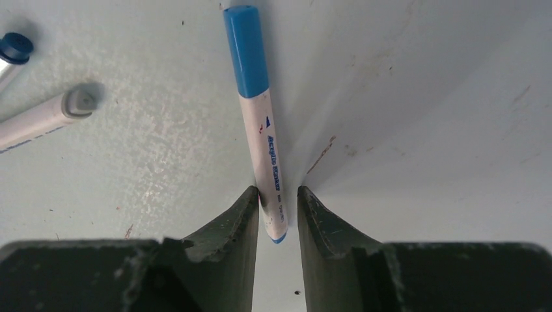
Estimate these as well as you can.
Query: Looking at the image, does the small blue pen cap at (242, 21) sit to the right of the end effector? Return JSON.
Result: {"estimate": false}
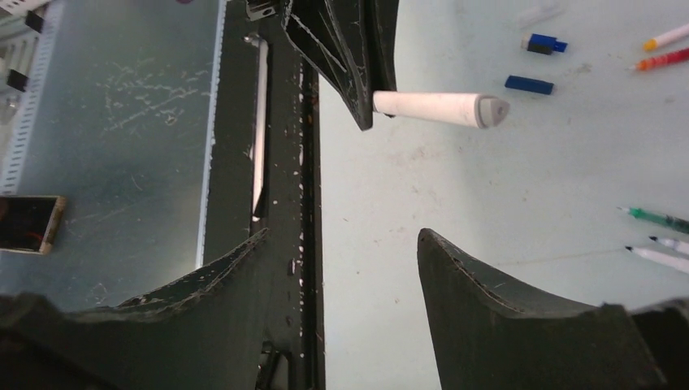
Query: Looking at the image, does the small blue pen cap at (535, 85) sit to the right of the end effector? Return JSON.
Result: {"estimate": true}
